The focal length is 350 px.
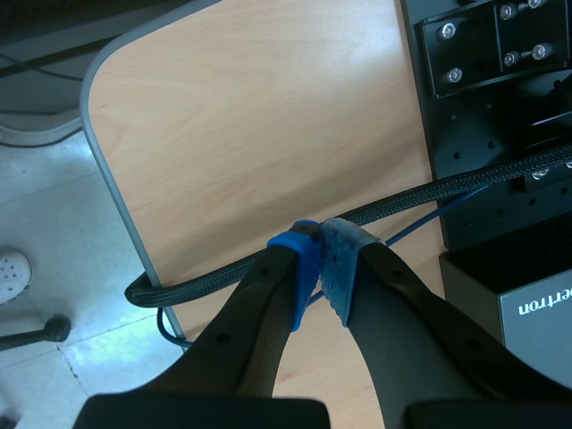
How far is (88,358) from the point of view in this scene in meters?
1.03

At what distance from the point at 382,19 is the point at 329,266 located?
0.684ft

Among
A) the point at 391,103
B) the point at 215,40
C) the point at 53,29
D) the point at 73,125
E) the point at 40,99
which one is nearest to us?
the point at 215,40

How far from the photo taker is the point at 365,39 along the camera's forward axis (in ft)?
0.81

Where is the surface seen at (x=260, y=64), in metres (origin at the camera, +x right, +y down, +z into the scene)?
(-0.020, -0.109, 0.243)

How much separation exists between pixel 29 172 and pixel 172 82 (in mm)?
859

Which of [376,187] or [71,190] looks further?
[71,190]

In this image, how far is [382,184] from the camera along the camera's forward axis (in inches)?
10.96

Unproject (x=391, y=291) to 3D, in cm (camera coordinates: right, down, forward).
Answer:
(2.5, 1.7, 8.5)

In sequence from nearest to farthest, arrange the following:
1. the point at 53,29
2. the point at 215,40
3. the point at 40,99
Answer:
the point at 215,40
the point at 53,29
the point at 40,99

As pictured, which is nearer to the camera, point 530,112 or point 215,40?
point 215,40

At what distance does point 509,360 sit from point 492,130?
260mm

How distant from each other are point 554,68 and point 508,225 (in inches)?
5.13

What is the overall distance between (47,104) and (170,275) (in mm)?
738

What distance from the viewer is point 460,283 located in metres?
0.28

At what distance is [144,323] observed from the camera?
1.03m

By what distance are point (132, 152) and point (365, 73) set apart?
176mm

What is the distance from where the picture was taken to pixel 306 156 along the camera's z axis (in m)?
0.26

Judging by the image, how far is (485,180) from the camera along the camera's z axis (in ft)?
0.78

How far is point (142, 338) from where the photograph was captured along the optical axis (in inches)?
40.98

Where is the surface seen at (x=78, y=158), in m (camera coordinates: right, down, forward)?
(-0.533, -0.159, 0.883)

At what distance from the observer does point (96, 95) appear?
234 millimetres
